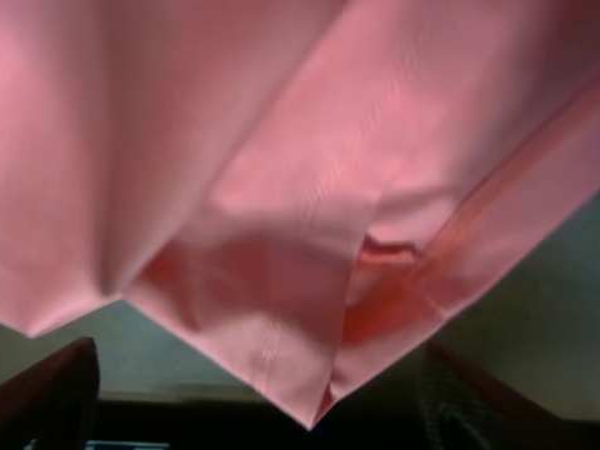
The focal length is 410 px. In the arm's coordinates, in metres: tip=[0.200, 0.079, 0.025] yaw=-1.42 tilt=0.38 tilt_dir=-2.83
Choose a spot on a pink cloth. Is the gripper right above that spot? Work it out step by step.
Pink cloth: pixel (283, 168)
Going straight down, the gripper lands at: (254, 307)
Error right in the image ≈ 0.008 m
Error up in the image ≈ 0.028 m
Image right, in the arm's axes = (cos(yaw), sin(yaw)) = (cos(-1.42), sin(-1.42)) = (0.150, -0.989)
Image up, in the arm's axes = (-sin(yaw), cos(yaw)) = (0.989, 0.150)
Move = error right × image right + error up × image up = 0.008 × (0.150, -0.989) + 0.028 × (0.989, 0.150) = (0.029, -0.004) m
Goal = tip + move = (0.200, 0.079) + (0.029, -0.004) = (0.229, 0.075) m
Distance to move = √(0.029² + (-0.004)²) = 0.029 m
Lined up (within 0.02 m)? 0.029 ≥ 0.02, so no
